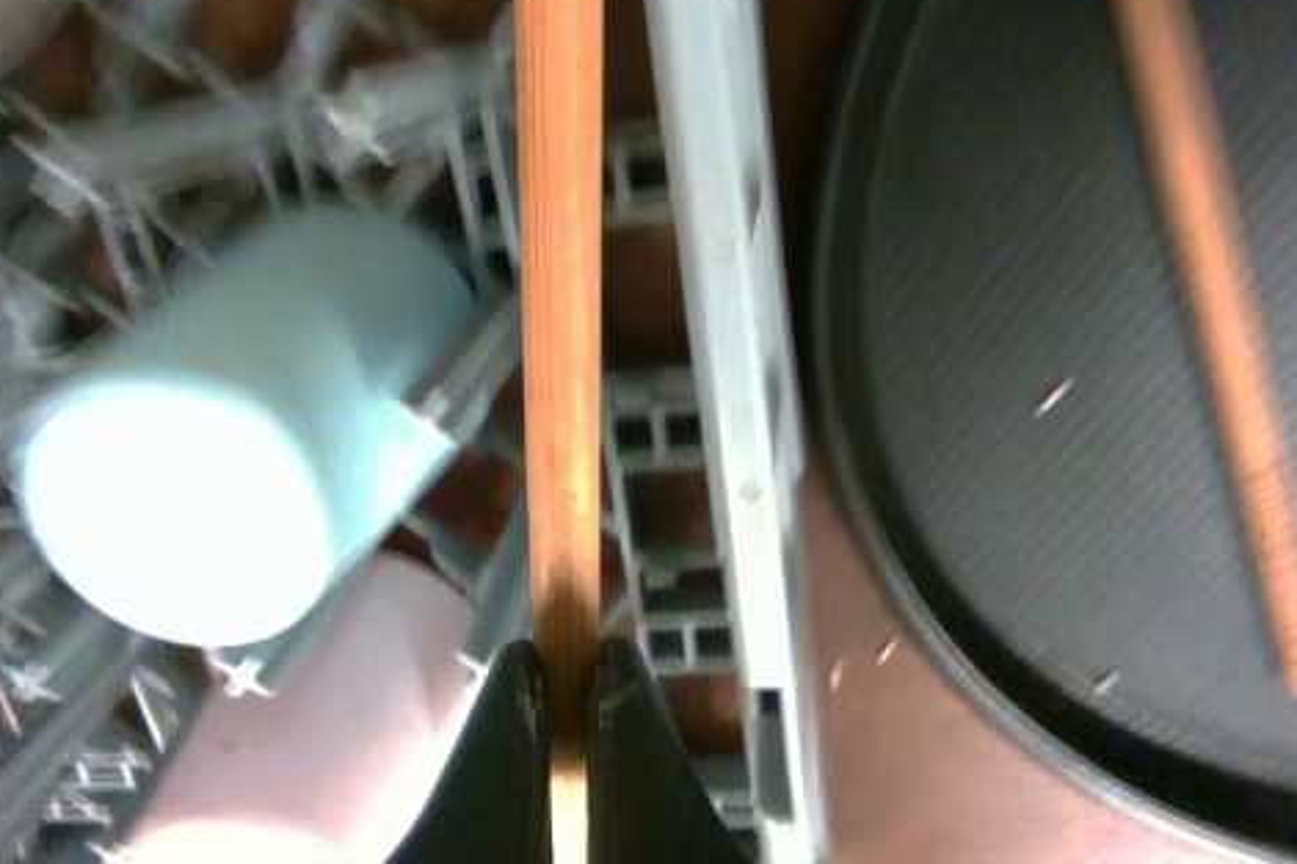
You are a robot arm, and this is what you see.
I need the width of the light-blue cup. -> 0.060 m or so.
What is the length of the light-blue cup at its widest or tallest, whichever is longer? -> About 0.106 m, I think.
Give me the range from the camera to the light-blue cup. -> It's about 0.151 m away.
